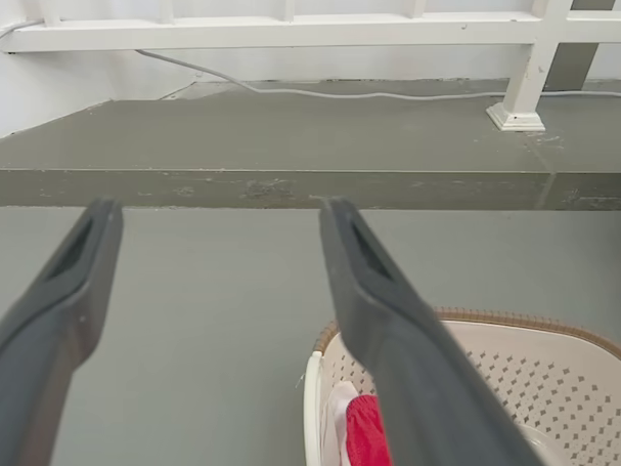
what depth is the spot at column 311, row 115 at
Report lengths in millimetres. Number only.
907
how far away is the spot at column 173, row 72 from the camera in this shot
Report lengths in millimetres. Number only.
945
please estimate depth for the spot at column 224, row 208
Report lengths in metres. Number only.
0.802
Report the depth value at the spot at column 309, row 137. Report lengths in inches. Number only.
33.3
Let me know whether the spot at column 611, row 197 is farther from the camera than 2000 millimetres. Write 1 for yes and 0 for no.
0
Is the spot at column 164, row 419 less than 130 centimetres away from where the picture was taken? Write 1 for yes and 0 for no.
1
